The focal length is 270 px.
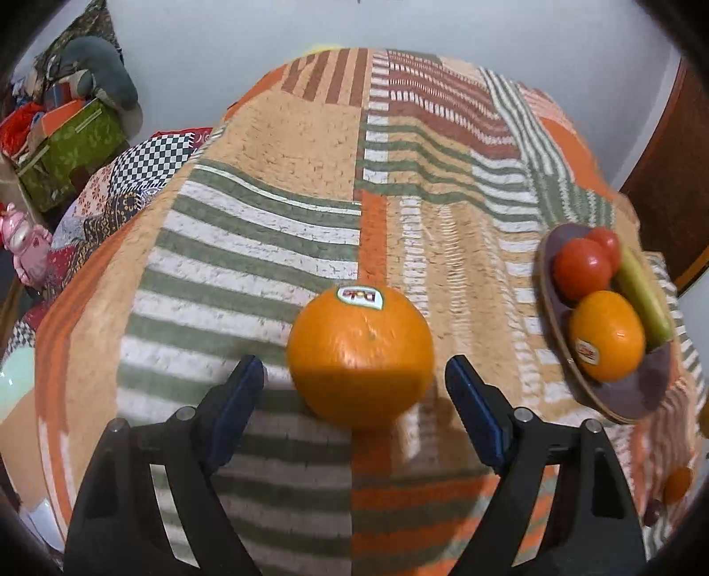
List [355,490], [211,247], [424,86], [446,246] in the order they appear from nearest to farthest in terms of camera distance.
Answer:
[355,490]
[211,247]
[446,246]
[424,86]

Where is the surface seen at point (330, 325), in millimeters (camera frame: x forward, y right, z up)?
(104, -9, -15)

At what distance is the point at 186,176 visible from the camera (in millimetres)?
136

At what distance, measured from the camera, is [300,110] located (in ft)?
0.686

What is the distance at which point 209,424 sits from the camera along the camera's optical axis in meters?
0.066

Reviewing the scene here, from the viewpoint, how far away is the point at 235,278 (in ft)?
0.442

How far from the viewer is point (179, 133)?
43.5 cm

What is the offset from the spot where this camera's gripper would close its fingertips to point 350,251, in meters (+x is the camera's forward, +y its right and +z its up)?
(0.046, -0.003, 0.058)

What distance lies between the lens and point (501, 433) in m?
0.064

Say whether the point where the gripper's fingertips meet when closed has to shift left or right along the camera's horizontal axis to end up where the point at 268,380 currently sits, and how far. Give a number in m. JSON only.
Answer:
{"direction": "left", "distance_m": 0.042}

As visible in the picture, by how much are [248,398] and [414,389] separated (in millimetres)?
66

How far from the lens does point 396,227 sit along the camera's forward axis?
0.189m

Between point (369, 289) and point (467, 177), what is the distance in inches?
7.29

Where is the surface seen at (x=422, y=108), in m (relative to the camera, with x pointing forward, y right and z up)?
(0.238, 0.072, 0.189)

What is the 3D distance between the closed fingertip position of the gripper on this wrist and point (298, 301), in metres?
0.045

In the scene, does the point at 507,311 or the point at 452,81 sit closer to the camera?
the point at 507,311

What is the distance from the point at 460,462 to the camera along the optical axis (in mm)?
113

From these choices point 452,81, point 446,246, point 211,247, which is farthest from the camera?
point 452,81

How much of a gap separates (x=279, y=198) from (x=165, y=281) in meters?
0.095

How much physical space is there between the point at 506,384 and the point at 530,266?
107mm

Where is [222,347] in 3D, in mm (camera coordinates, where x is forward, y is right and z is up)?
(116, -63, -29)

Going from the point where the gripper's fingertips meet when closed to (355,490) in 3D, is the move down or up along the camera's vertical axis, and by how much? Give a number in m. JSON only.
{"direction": "down", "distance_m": 0.060}

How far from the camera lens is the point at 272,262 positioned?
15.2cm

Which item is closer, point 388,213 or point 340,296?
point 340,296

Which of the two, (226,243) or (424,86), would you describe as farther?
(424,86)

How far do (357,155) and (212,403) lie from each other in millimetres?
205

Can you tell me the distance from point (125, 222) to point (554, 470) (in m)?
0.690
